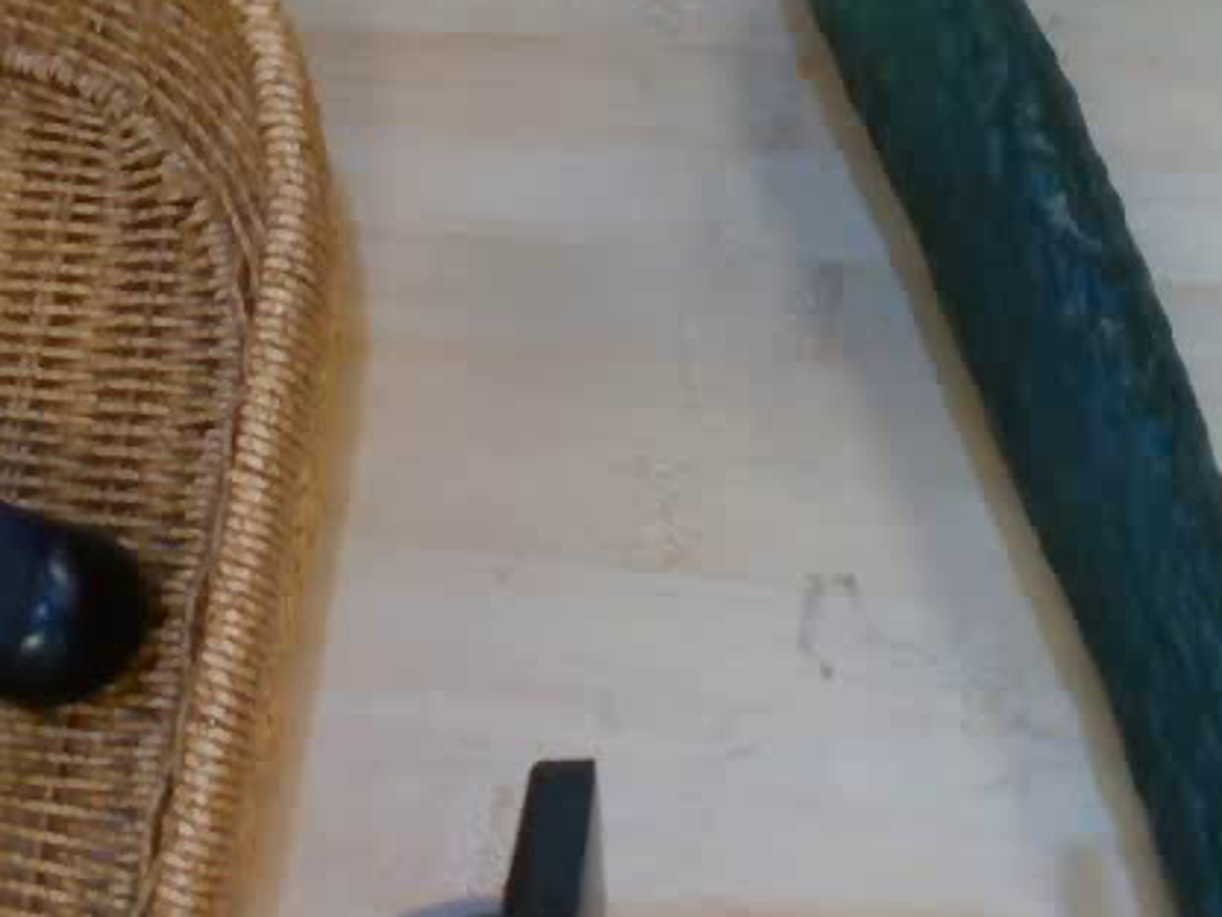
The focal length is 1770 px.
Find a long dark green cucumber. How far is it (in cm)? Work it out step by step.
Location: (959, 89)
Endpoints: (1028, 508), (1209, 438)
Apparent size = sqrt((1209 - 1028)^2 + (508 - 438)^2) = 194 px
Physical size ≈ 3.5 cm
Depth = focal length * physical size / apparent size = 1770 * 3.5 / 194 = 31.9 cm
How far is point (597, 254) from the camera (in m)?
0.399
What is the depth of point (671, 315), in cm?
39.2
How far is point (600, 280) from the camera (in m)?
0.397
